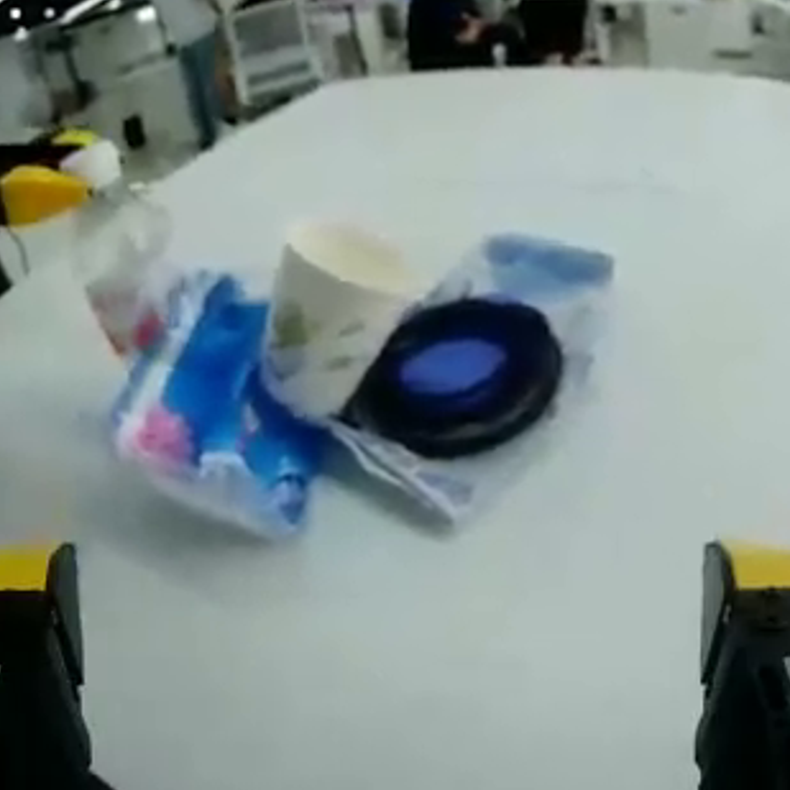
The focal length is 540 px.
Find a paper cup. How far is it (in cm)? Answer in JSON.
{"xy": [341, 292], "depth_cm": 23.7}
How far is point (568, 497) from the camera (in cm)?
23.1
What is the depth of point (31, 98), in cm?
447.1
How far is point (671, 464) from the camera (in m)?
0.230
